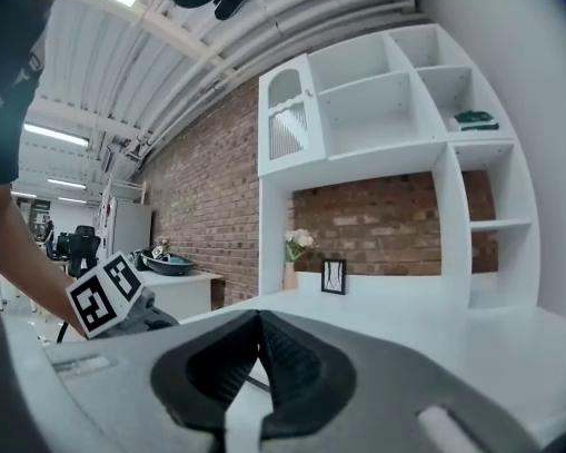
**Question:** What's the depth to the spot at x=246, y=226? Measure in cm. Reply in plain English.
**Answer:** From where the picture was taken, the spot at x=246, y=226 is about 117.7 cm away.

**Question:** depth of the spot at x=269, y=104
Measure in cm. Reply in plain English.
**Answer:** From the viewpoint of this photo, the spot at x=269, y=104 is 74.4 cm away.

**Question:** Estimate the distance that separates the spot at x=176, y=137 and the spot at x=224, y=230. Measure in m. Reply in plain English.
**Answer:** Between the spot at x=176, y=137 and the spot at x=224, y=230, the distance is 1.863 m.

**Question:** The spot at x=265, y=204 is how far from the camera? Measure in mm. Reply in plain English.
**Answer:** The range from the camera to the spot at x=265, y=204 is 745 mm.

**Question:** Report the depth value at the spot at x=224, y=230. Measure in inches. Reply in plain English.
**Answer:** In this image, the depth of the spot at x=224, y=230 is roughly 50.8 in.

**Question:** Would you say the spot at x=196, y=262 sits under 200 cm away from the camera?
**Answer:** Yep

